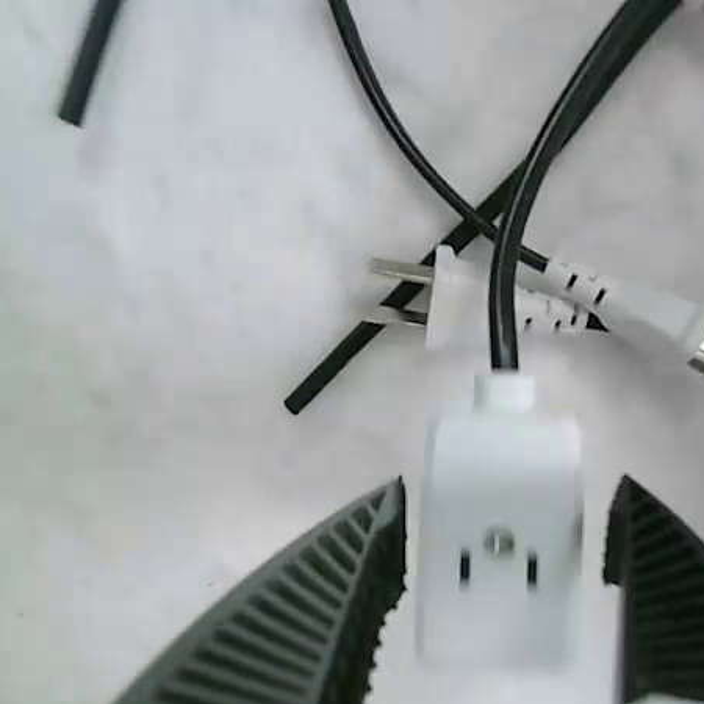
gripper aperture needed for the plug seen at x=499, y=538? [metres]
Roughly 0.028 m.

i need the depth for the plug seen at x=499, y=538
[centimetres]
Roughly 12.3 cm.

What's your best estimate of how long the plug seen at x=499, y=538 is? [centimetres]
Roughly 5.1 cm.

